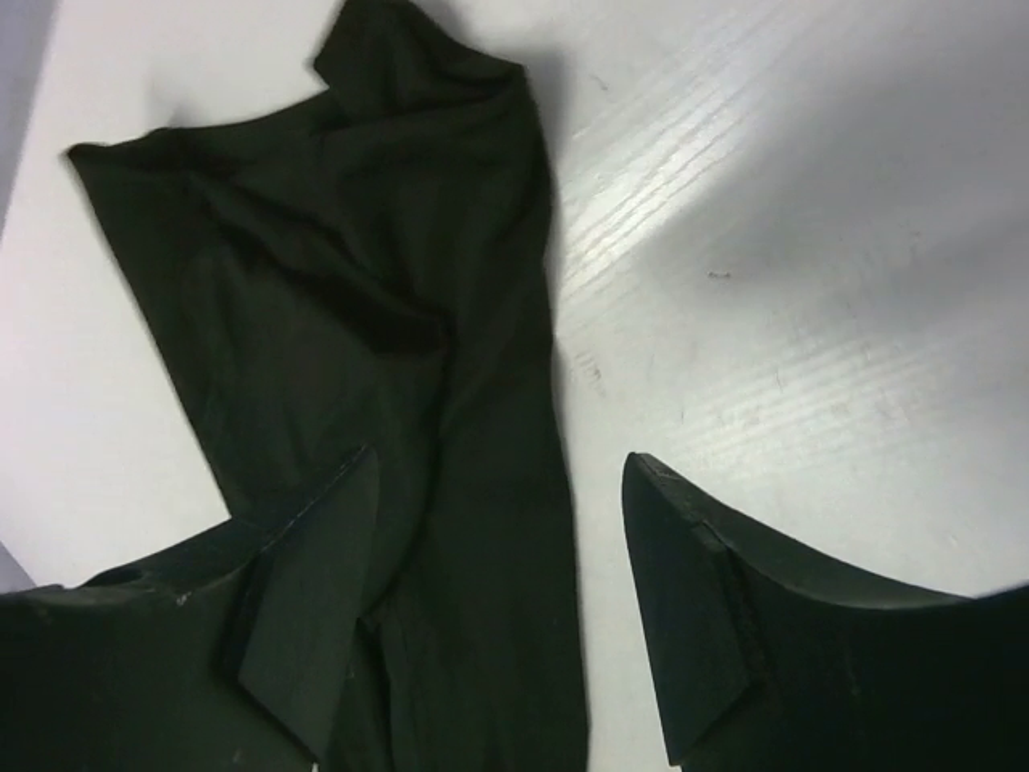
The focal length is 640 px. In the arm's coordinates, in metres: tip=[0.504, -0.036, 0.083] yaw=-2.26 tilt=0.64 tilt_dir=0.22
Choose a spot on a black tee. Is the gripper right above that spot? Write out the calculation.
Black tee: pixel (354, 290)
Going straight down, the gripper lands at: (610, 355)
Gap right in the image ≈ -0.095 m
Gap up in the image ≈ 0.008 m
Image right, in the arm's axes = (cos(yaw), sin(yaw)) = (cos(-2.26), sin(-2.26)) = (-0.636, -0.772)
Image up, in the arm's axes = (-sin(yaw), cos(yaw)) = (0.772, -0.636)
Move = gap right * image right + gap up * image up = -0.095 * (-0.636, -0.772) + 0.008 * (0.772, -0.636) = (0.067, 0.068) m
Goal = tip + move = (0.504, -0.036) + (0.067, 0.068) = (0.571, 0.032) m
Distance to move = sqrt(0.067^2 + 0.068^2) = 0.095 m
Lined up (within 0.02 m)? 0.095 >= 0.02, so no
